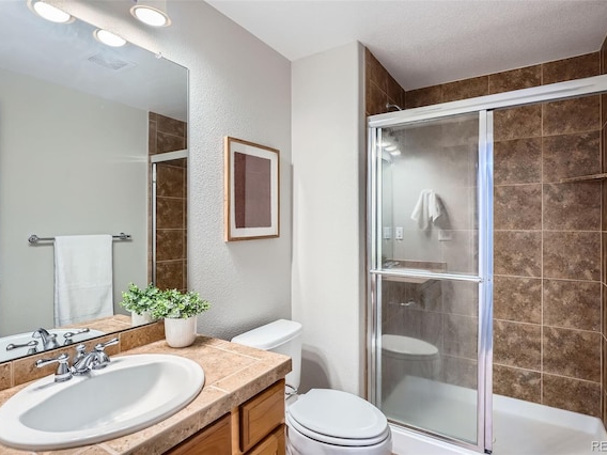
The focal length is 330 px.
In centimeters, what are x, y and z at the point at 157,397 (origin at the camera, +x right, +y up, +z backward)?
(-50, -59, -117)

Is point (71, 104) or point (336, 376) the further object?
point (336, 376)

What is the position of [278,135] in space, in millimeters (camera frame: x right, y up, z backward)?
(-159, 598, -2156)

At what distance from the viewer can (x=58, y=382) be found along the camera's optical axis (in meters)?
1.06

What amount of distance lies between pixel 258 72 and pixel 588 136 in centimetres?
220

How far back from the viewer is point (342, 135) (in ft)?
6.71

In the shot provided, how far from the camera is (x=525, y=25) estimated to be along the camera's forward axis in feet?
5.81

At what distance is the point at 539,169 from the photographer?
7.53ft

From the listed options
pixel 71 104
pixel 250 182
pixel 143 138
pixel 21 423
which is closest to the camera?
pixel 21 423

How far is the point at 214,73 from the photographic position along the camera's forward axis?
5.68 feet

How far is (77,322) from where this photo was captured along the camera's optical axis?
1261 mm

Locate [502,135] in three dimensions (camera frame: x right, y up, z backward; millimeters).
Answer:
(1499, 694, -2423)

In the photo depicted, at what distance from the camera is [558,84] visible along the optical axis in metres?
1.55

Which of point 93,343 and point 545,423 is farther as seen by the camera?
point 545,423

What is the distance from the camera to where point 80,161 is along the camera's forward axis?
1.26m

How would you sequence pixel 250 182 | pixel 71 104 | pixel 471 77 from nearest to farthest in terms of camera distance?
pixel 71 104, pixel 250 182, pixel 471 77

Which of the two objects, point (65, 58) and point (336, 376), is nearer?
point (65, 58)

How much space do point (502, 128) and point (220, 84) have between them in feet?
6.69

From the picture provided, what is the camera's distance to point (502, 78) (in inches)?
93.0

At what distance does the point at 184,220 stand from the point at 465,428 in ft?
6.25

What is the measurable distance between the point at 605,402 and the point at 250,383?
2.34m

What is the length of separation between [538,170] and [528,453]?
1843 mm

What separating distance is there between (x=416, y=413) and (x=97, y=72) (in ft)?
7.84
